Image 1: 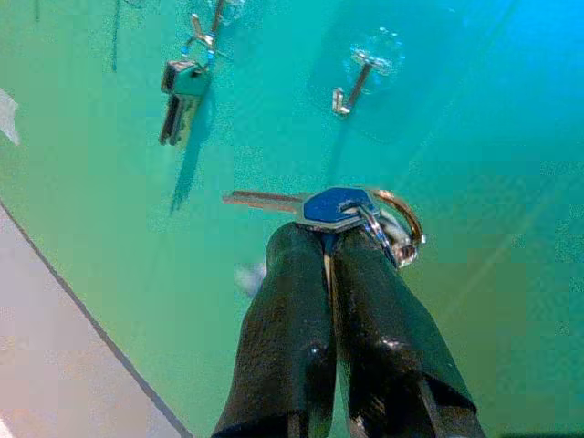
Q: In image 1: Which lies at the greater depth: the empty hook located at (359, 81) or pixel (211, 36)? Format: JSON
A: {"estimate": "pixel (211, 36)"}
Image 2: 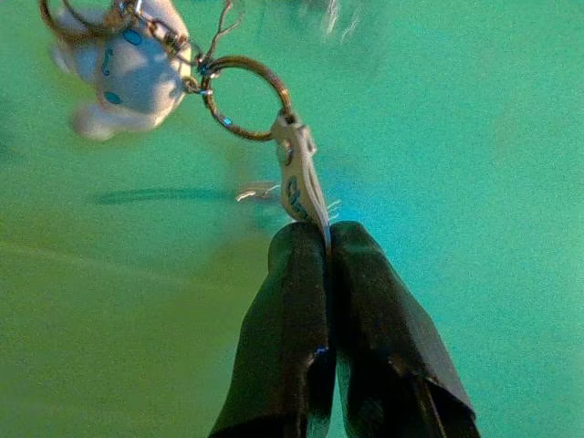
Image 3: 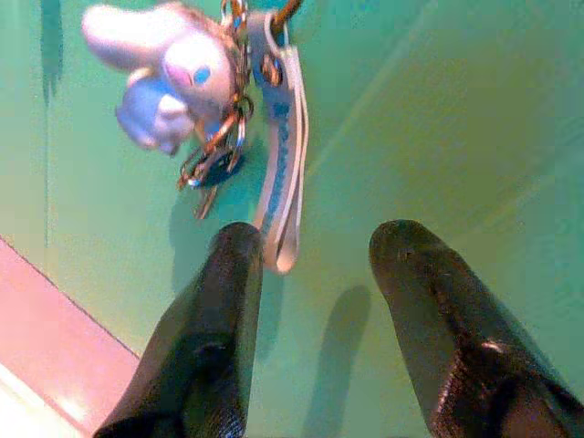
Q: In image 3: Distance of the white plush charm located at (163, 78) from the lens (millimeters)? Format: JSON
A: {"estimate_mm": 95}
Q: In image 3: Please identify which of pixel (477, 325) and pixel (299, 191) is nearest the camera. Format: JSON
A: {"estimate": "pixel (477, 325)"}
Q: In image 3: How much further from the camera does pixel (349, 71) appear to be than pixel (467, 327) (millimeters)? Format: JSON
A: {"estimate_mm": 42}
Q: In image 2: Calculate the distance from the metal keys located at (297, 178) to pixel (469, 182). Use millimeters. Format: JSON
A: {"estimate_mm": 65}
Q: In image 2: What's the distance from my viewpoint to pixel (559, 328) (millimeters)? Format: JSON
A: {"estimate_mm": 118}
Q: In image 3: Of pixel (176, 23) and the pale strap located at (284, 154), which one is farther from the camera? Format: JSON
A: {"estimate": "pale strap located at (284, 154)"}
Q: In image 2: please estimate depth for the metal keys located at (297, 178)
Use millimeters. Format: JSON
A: {"estimate_mm": 96}
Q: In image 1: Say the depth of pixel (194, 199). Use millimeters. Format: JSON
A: {"estimate_mm": 219}
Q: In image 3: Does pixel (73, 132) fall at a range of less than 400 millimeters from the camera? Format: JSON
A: {"estimate": true}
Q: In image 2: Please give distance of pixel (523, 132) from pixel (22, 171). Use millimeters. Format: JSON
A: {"estimate_mm": 166}
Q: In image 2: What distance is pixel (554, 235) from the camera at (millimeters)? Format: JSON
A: {"estimate_mm": 124}
